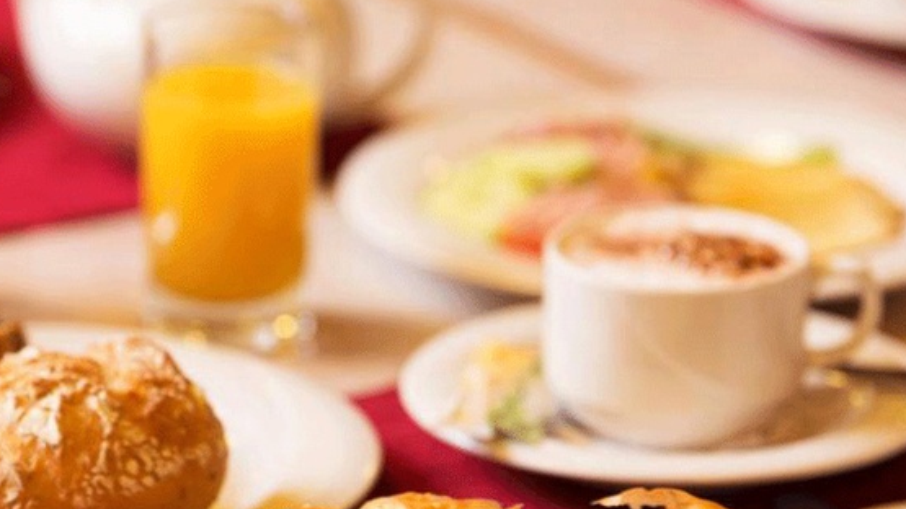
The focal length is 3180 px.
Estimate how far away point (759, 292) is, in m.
0.91
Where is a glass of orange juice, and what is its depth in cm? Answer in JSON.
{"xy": [227, 168], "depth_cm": 103.8}
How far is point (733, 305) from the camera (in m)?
0.90
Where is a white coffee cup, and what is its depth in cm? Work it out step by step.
Position in the image: (683, 322)
Endpoints: (542, 328), (879, 312)
Size in pixels = √((879 - 542)² + (328 - 312)²) = 337 px
Physical size ≈ 9.7 cm
Depth = focal length · physical size / size in pixels = 3180 · 9.7 / 337 = 91.5 cm
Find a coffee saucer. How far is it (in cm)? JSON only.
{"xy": [737, 460], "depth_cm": 90.1}
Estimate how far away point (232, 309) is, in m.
1.05
